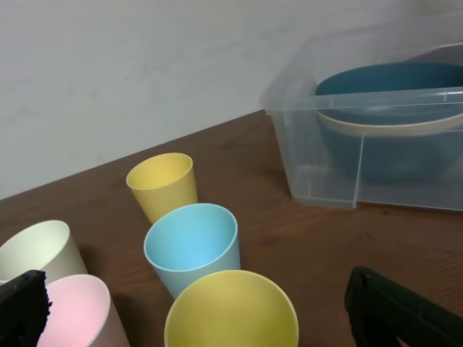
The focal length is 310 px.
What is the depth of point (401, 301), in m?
0.07
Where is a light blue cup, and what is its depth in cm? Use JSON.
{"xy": [191, 246], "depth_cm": 31.0}
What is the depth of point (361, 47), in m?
0.43
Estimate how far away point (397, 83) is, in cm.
39.8
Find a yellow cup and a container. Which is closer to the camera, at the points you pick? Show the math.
Yellow cup: pixel (231, 309), depth ≈ 22.3 cm
Container: pixel (386, 146), depth ≈ 29.6 cm
Comparison: 22.3 < 29.6
Closer: yellow cup
